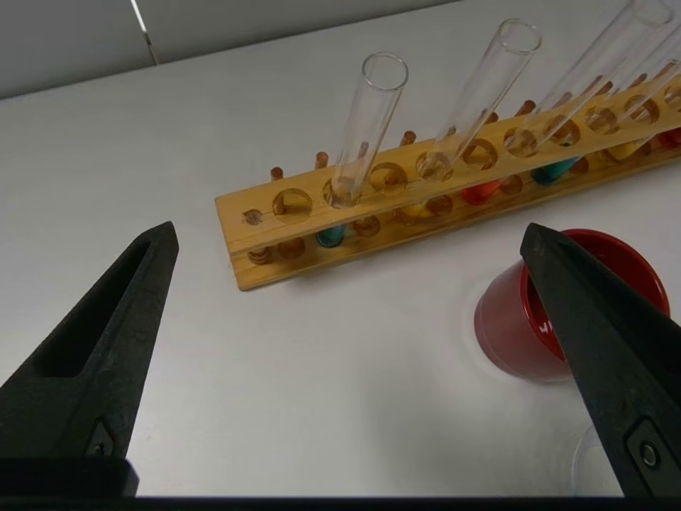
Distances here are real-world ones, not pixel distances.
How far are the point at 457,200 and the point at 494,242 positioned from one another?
4.4cm

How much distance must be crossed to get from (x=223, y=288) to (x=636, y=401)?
0.28 meters

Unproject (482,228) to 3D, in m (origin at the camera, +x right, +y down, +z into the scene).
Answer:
(0.111, -0.021, 0.364)

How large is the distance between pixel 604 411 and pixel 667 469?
0.02 metres

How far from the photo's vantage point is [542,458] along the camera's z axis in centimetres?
31.2

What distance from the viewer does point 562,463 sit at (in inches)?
12.27

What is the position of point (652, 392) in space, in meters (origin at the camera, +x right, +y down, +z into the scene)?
(0.051, 0.022, 0.077)

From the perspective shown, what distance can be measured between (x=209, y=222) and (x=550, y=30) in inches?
14.43

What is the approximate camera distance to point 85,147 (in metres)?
0.36

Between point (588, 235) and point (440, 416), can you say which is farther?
point (440, 416)

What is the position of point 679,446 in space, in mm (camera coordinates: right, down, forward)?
(51, 29, 72)

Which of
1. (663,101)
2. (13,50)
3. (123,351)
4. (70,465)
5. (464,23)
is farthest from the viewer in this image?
(464,23)

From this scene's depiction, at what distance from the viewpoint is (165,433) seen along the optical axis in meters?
0.29

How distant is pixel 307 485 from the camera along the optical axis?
0.958ft

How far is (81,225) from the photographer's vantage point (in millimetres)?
337

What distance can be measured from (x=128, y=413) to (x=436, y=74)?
398mm

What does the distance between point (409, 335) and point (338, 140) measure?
168 mm

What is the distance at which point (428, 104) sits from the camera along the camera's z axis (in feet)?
1.31

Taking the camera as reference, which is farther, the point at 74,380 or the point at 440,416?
the point at 440,416

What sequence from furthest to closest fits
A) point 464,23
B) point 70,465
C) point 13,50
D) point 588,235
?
point 464,23, point 13,50, point 588,235, point 70,465

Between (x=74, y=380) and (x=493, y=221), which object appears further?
(x=493, y=221)

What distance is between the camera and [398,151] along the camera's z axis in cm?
27.8

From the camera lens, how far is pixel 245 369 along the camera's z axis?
312 millimetres
